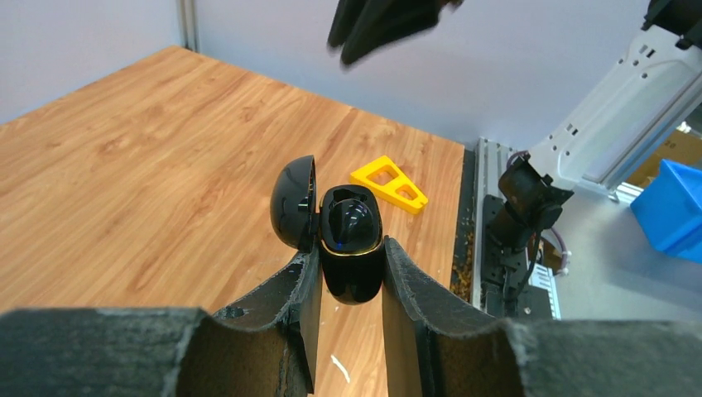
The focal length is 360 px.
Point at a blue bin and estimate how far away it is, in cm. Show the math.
Location: (666, 207)
Opposite edges: (666, 160), (666, 252)
Size in pixels = 252 - 160 = 92 px
Actual size ≈ 17.6 cm
Depth = focal length * actual size / size in pixels = 360 * 17.6 / 92 = 68.9 cm
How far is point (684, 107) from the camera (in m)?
0.653
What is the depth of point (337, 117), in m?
0.753
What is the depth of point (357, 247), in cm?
11.7
